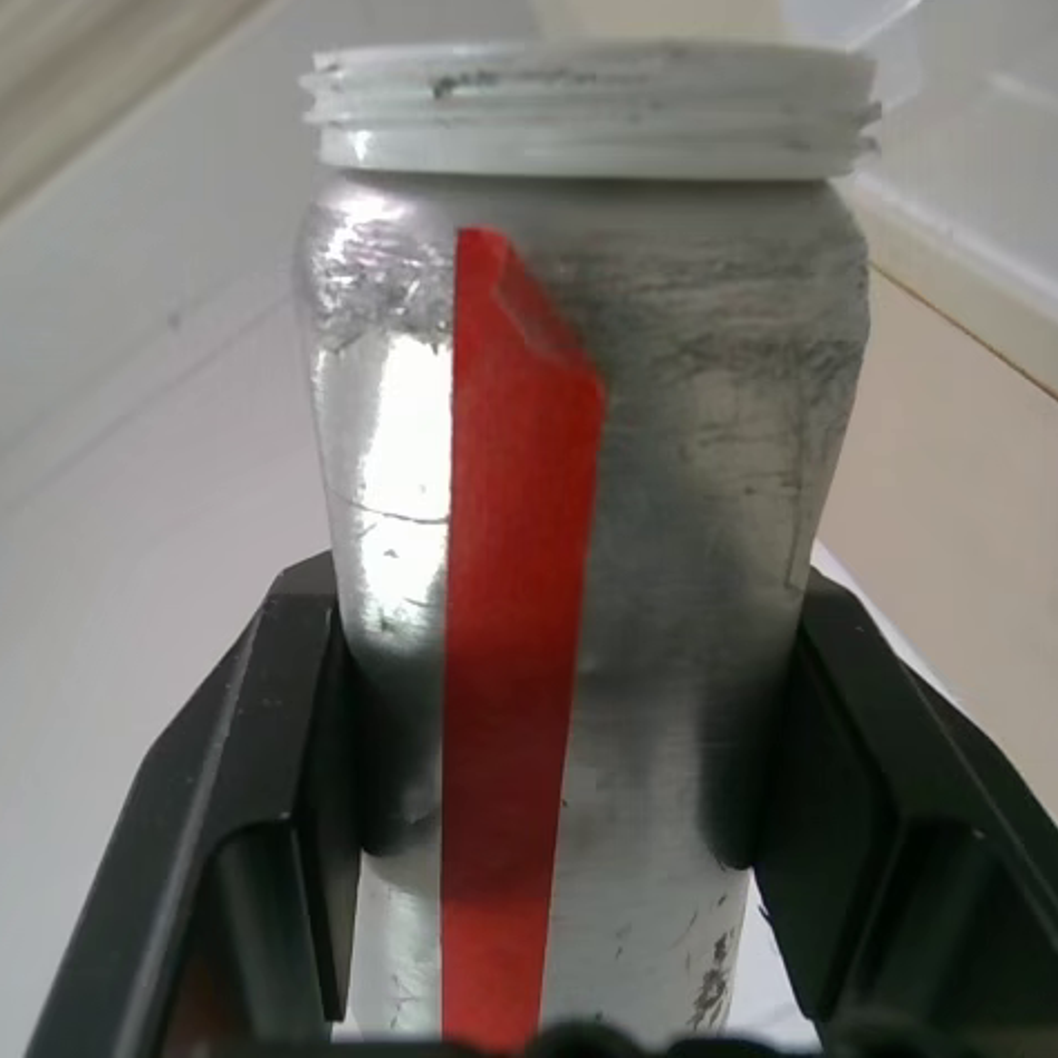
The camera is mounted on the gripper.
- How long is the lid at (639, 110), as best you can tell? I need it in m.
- 0.040 m
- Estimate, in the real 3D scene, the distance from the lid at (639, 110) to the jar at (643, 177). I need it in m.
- 0.004 m
